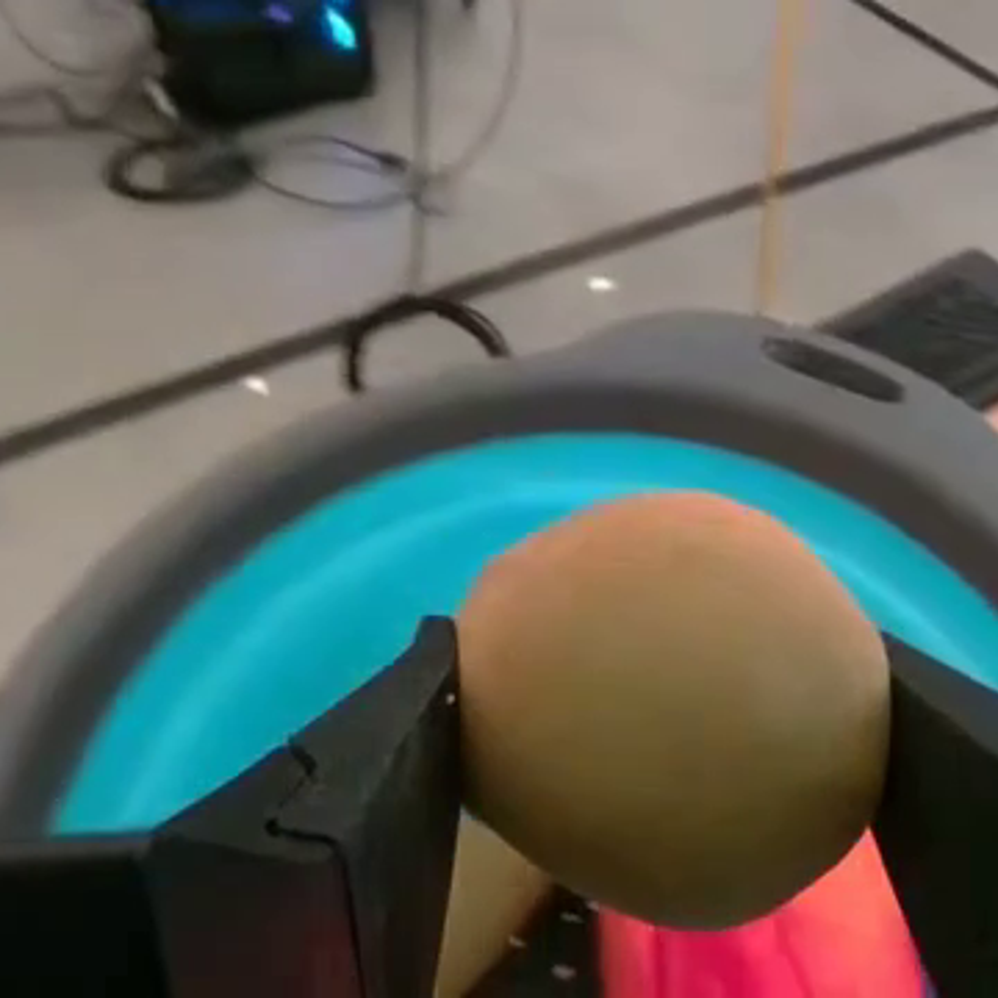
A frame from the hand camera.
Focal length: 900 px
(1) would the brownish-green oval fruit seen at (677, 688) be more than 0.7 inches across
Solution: Yes.
